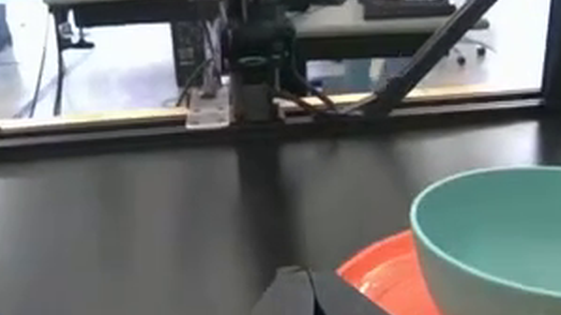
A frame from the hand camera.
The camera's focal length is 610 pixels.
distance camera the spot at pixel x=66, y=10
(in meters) 1.094 m
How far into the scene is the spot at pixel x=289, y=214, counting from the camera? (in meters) 0.511 m
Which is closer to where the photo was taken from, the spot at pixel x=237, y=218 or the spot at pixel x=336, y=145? The spot at pixel x=237, y=218
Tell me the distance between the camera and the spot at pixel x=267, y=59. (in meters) 0.693 m
